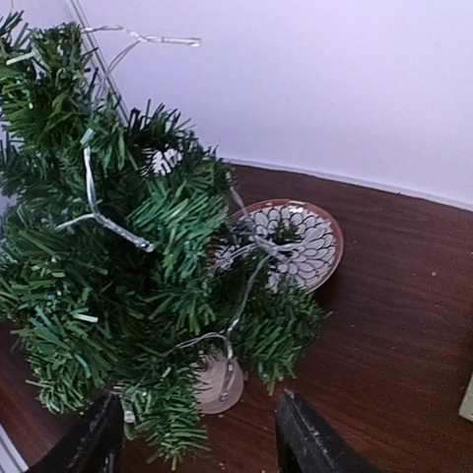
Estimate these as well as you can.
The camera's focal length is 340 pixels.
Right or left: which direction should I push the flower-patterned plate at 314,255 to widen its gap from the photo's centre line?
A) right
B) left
A) right
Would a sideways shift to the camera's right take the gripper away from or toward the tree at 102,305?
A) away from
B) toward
A) away from
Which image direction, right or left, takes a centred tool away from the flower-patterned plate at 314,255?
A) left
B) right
A) left
